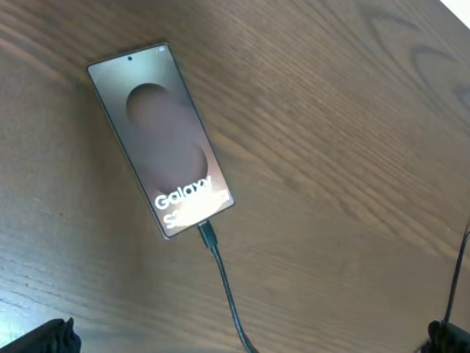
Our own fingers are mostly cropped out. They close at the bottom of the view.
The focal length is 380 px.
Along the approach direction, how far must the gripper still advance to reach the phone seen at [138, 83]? 0.275 m.
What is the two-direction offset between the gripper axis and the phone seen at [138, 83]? Move 0.107 m left and 0.025 m up.
